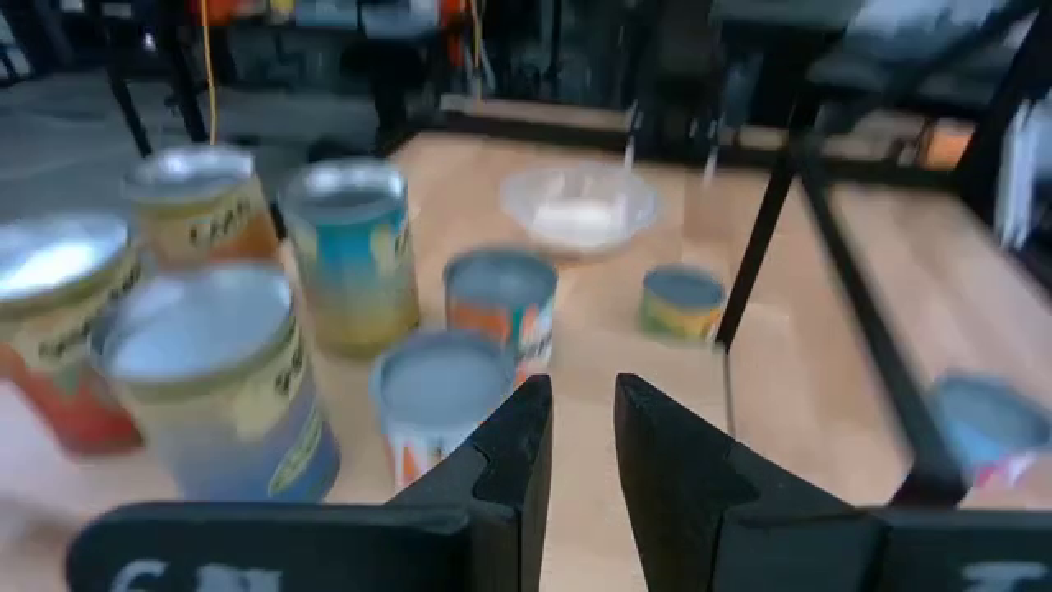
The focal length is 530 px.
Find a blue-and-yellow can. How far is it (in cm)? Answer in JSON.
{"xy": [346, 211], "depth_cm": 27.4}
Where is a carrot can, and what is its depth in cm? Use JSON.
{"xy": [71, 270], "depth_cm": 22.0}
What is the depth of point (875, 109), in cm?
63.2
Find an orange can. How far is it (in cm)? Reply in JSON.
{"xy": [191, 188], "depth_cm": 28.5}
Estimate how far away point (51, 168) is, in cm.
263.5
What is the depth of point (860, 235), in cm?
56.3
